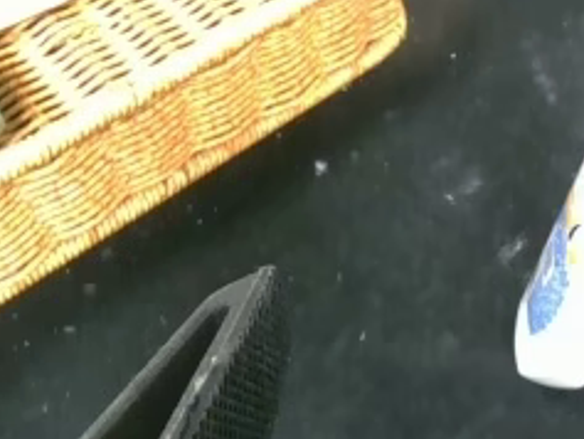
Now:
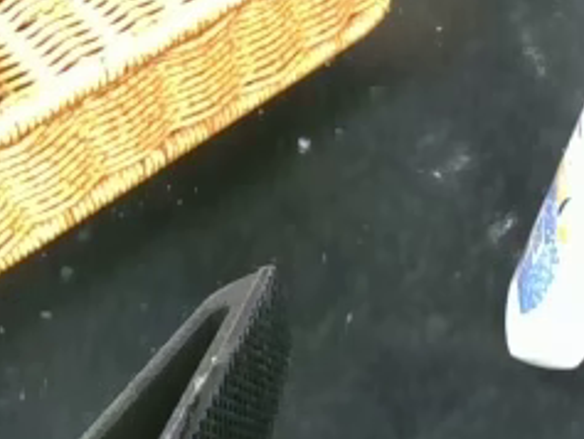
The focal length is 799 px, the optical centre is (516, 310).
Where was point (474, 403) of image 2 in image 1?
[483, 420]
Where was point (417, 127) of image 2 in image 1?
[431, 150]
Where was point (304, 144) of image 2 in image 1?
[320, 166]
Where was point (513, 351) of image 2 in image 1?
[522, 370]
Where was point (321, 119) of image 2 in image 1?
[337, 142]
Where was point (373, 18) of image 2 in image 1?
[389, 45]
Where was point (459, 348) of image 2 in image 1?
[469, 367]
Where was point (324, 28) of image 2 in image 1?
[341, 55]
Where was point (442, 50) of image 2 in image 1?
[455, 76]
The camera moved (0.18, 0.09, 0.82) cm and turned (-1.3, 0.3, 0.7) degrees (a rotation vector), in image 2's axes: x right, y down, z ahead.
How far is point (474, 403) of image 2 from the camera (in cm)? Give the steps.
Match in image 1: (483, 420)
Lens distortion: small
With the camera's turn undone = (483, 420) rotated by (1.3, -0.3, -0.7) degrees = (480, 402)
Parallax in x = 480 − 474 = 6 px, too small to triangulate
Depth by eye ≈ 30.4 cm
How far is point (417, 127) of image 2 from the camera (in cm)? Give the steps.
Match in image 1: (431, 150)
Lens distortion: small
With the camera's turn undone = (431, 150) rotated by (1.3, -0.3, -0.7) degrees = (424, 132)
Parallax in x = 424 − 417 = 7 px, too small to triangulate
Depth by eye ≈ 34.2 cm
